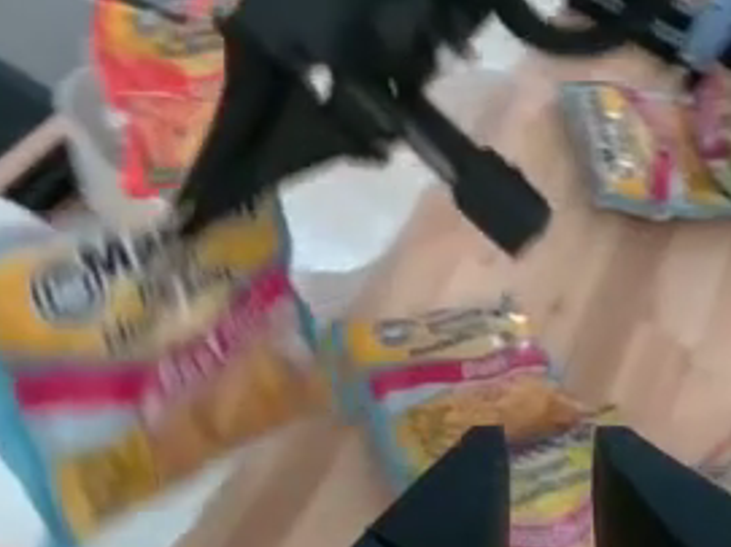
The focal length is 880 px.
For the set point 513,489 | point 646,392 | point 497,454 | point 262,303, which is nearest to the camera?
point 497,454

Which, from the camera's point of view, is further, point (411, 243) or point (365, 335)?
point (411, 243)

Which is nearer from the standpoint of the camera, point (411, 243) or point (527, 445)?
point (527, 445)

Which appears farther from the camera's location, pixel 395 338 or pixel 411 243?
pixel 411 243

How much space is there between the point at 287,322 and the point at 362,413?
184 mm

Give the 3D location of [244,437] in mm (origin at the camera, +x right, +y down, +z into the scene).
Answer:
(-44, 61, 326)

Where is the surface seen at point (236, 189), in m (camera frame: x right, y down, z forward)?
(-0.045, -0.029, 0.318)

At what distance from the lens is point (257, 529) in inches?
18.40

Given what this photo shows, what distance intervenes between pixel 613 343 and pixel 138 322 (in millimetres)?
378

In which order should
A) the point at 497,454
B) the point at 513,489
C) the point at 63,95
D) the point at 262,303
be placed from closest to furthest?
1. the point at 497,454
2. the point at 262,303
3. the point at 513,489
4. the point at 63,95

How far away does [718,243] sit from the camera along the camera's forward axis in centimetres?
66.7

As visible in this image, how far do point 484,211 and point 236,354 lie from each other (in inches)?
4.32

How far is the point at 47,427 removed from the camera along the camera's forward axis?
0.29m

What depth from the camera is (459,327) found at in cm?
52.2

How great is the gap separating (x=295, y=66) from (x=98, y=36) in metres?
0.28

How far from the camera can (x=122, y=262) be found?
1.002 feet

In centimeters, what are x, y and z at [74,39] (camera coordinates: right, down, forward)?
(-55.4, -45.0, 177.9)

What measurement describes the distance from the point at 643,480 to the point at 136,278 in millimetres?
245

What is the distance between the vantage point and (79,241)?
0.999 ft

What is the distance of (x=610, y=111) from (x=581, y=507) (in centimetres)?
35.3

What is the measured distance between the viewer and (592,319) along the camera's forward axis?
1.961 feet

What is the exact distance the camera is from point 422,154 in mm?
294

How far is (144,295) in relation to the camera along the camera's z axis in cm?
30.7
